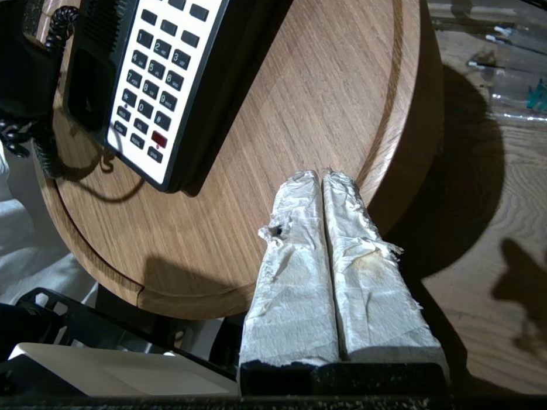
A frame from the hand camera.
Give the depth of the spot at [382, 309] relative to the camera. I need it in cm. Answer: 7.5 cm or so.
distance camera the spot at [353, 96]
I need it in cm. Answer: I'd estimate 24.5 cm.
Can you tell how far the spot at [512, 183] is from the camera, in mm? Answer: 687 mm.
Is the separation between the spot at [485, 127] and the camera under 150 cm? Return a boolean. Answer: true
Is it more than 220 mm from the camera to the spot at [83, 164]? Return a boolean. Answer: true
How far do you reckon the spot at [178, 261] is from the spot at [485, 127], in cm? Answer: It comes to 64.8 cm.
